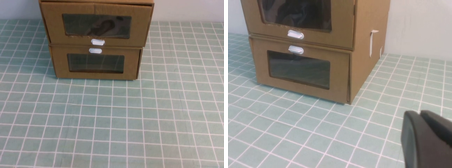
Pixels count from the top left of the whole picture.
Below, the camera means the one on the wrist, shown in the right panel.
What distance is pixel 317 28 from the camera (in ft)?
1.502

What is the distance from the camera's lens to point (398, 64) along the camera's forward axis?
0.722 metres

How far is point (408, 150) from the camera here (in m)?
0.105

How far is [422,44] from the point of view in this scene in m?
0.741

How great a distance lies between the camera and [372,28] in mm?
555

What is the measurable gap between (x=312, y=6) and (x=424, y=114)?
38.9cm

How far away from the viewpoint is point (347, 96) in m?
0.518

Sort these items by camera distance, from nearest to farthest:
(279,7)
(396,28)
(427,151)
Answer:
(427,151) < (279,7) < (396,28)

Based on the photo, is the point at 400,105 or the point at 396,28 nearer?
the point at 400,105

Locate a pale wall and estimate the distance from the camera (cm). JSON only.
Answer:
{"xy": [420, 24], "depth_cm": 70.8}

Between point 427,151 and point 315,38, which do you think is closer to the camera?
point 427,151

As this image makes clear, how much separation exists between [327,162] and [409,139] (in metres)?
0.308

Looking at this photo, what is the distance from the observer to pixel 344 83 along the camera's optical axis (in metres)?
0.498

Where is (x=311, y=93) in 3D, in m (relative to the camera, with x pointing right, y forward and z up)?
(-0.067, 0.558, -0.018)

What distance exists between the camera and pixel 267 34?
0.522m

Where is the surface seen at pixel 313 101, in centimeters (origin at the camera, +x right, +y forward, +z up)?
(-6.1, 54.8, -4.1)

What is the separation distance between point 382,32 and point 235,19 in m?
0.736

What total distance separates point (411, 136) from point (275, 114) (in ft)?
1.481
